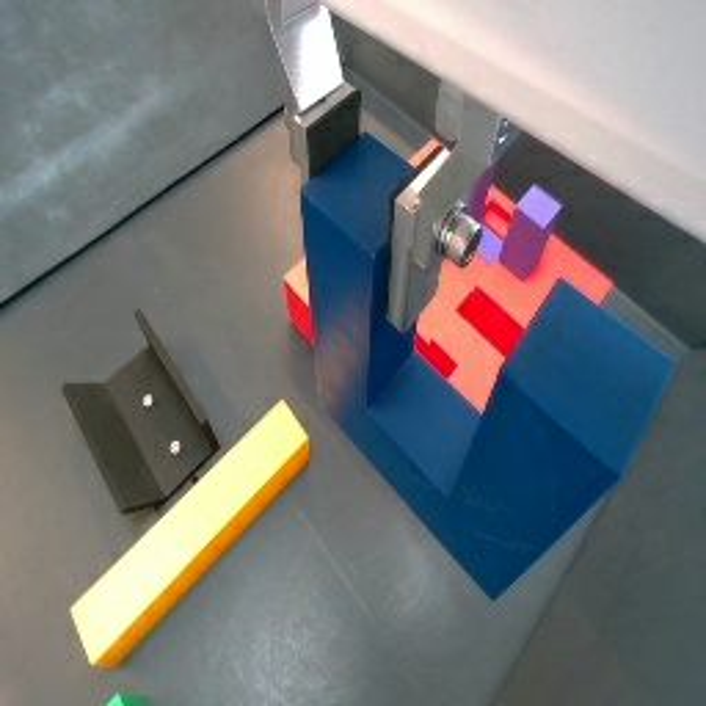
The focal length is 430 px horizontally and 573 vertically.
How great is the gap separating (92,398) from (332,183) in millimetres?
369

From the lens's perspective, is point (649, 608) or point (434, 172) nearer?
point (434, 172)

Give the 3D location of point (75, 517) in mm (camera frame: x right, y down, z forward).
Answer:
(-241, 110, 381)

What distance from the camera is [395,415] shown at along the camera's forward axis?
0.558 feet

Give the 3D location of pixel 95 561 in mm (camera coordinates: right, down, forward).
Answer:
(-215, 135, 366)

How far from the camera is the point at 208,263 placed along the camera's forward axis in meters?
0.50

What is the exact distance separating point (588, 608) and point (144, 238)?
0.53m

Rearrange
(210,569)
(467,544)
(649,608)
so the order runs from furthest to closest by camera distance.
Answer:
(210,569) → (649,608) → (467,544)

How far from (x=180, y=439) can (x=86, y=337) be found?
6.03 inches

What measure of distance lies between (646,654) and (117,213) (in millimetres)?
599

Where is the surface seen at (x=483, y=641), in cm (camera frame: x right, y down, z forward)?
(11.1, 17.3, 34.0)

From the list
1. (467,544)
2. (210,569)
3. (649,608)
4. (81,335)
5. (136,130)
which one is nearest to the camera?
(467,544)

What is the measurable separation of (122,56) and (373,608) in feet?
1.78

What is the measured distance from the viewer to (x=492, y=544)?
0.15m

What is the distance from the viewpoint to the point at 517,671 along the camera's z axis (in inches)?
12.71

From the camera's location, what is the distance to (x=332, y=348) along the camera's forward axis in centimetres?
16.4

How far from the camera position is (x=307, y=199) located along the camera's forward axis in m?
0.13

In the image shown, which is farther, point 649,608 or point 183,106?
point 183,106

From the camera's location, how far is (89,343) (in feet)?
1.50

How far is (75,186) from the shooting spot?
0.50 m

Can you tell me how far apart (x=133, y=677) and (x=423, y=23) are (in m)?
0.39

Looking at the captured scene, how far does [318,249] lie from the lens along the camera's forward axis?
0.14 metres

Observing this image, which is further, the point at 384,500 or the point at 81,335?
the point at 81,335
